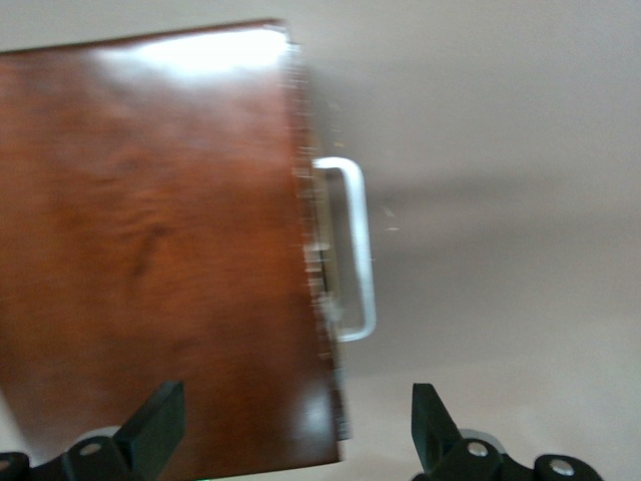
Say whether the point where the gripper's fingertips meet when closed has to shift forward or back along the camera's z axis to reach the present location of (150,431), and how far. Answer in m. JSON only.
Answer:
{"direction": "back", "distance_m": 0.041}

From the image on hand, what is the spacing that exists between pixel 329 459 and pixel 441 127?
0.36m

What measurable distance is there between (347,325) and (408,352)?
0.324 feet

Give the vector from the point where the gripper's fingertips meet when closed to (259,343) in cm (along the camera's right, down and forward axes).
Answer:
(-3.8, 1.2, 12.8)

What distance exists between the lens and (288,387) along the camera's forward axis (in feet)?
1.00

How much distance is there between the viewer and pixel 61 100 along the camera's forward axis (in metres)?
0.23

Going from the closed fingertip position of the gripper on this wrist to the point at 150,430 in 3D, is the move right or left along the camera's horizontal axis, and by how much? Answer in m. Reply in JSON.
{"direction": "left", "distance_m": 0.045}

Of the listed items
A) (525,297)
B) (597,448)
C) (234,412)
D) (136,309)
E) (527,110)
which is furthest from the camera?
(597,448)

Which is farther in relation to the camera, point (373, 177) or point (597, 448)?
point (597, 448)

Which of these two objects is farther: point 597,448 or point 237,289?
point 597,448

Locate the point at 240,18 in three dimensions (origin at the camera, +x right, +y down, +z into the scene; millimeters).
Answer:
(-87, -237, 403)

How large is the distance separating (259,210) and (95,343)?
16.1 centimetres

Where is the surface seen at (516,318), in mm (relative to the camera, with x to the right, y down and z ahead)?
(267, 102, 535)

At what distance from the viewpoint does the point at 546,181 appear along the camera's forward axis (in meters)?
0.47

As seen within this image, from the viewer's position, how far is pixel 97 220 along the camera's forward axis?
0.26 meters

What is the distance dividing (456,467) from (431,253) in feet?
1.37

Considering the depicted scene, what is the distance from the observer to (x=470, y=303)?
52.5 centimetres

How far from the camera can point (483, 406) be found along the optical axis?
1.916 ft

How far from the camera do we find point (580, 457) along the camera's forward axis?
0.63 meters

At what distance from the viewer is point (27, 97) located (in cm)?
23.0

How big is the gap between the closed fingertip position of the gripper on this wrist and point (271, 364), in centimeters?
14.0

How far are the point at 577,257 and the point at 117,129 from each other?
54.1 cm

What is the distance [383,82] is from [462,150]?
4.81 inches

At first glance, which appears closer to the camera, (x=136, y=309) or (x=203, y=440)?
(x=136, y=309)

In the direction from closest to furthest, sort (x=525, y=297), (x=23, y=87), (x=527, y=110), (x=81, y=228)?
1. (x=23, y=87)
2. (x=81, y=228)
3. (x=527, y=110)
4. (x=525, y=297)

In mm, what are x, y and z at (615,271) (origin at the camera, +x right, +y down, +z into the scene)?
(391, 35, 516)

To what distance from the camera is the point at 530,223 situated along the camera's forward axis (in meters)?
0.49
